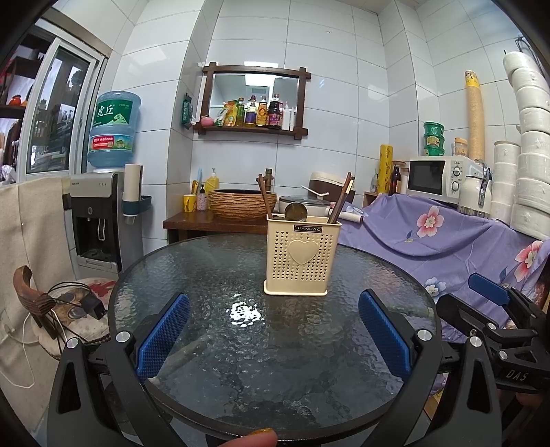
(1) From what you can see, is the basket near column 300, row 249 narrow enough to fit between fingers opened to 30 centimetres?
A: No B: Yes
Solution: B
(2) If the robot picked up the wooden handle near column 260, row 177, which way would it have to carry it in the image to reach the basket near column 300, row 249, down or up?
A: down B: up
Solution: A
